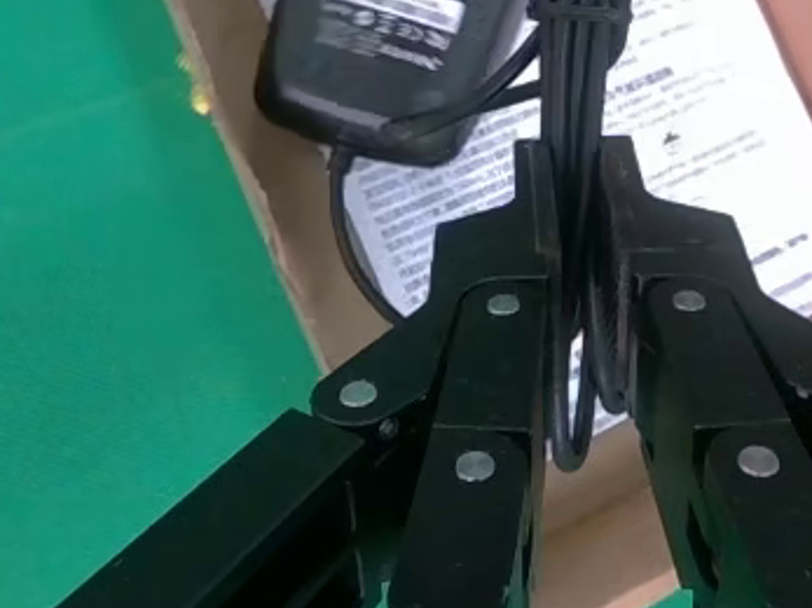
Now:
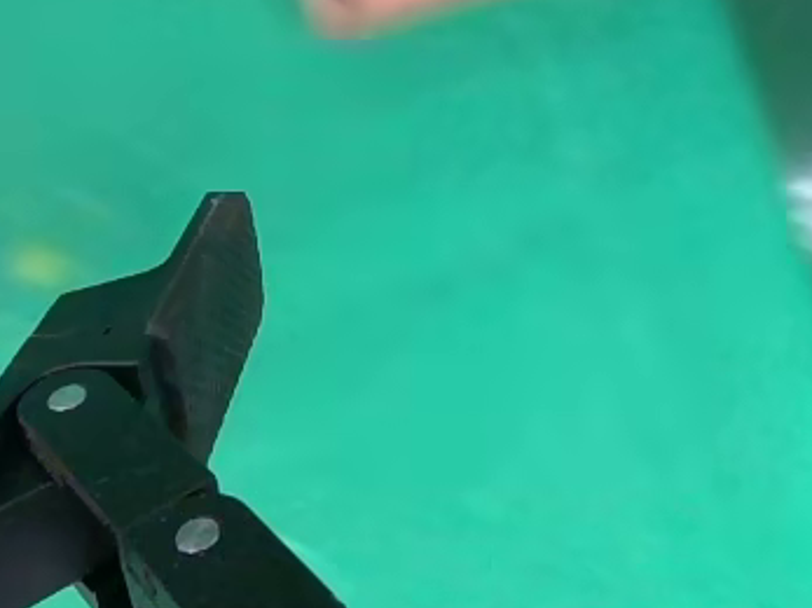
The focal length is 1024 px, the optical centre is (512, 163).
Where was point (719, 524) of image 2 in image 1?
out of view
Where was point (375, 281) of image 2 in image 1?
out of view
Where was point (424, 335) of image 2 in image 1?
out of view
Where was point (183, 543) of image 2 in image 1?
on the gripper
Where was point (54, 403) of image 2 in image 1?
on the gripper
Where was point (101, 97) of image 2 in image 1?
out of view
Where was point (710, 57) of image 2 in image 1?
out of view
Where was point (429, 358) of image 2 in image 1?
out of view
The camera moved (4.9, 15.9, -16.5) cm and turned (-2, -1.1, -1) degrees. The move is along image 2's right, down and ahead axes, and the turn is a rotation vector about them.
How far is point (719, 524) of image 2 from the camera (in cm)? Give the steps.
In image 1: out of view, so can't triangulate
Depth by eye ≈ 45.8 cm
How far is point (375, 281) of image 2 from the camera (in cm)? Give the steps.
In image 1: out of view, so can't triangulate
Depth by eye ≈ 42.1 cm
